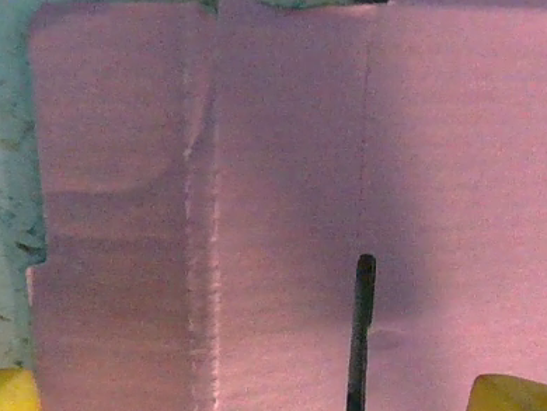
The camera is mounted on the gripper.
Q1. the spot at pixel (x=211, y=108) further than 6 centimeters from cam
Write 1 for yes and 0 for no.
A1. 1

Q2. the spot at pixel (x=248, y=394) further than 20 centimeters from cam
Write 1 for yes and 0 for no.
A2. 0

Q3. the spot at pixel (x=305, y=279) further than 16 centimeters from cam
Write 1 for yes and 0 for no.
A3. 0

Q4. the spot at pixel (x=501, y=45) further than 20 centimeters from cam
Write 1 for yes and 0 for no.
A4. 0

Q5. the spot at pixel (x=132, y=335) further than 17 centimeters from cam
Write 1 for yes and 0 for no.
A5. 0

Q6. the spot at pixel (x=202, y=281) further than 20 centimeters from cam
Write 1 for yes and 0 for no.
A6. 0

